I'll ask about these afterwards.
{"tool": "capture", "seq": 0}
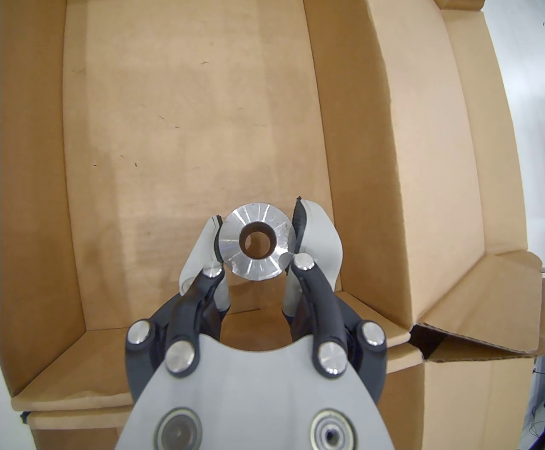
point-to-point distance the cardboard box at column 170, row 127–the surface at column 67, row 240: 10.9 centimeters.
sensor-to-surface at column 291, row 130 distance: 16.9 centimeters.
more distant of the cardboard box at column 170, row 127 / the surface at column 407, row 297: The cardboard box at column 170, row 127.
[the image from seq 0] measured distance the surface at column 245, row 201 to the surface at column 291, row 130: 7.1 centimeters.
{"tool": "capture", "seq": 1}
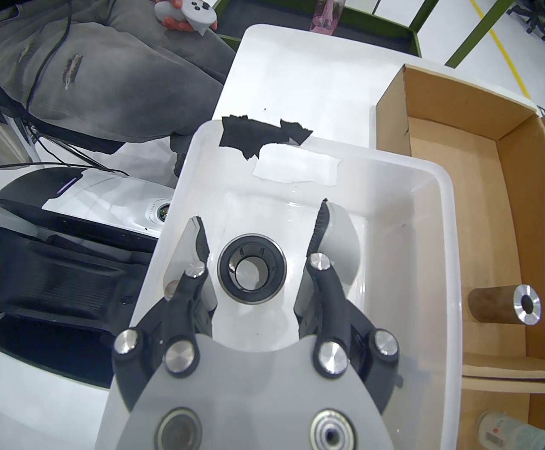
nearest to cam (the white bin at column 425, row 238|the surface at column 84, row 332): The white bin at column 425, row 238.
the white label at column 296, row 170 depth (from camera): 18.8 centimeters.
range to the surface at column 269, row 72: 31.2 centimeters.
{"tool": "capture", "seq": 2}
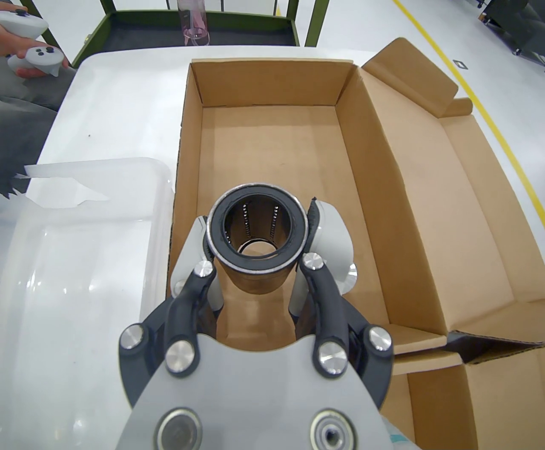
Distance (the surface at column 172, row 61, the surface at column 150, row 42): 48.2 centimeters.
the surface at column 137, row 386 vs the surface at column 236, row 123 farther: The surface at column 236, row 123.
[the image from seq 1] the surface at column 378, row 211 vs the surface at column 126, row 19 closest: The surface at column 378, row 211.
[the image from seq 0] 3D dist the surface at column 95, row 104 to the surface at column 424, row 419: 31.3 centimeters.
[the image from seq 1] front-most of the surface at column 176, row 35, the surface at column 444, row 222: The surface at column 444, row 222.
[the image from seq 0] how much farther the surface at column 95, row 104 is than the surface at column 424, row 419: 3.3 centimeters.
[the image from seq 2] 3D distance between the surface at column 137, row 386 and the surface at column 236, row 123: 29.7 centimeters.
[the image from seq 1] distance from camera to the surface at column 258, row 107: 28.9 centimeters.
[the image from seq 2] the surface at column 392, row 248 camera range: 20.3 centimeters.
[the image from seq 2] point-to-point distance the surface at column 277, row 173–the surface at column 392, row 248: 15.8 centimeters.
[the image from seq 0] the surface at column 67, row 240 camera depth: 13.5 centimeters.
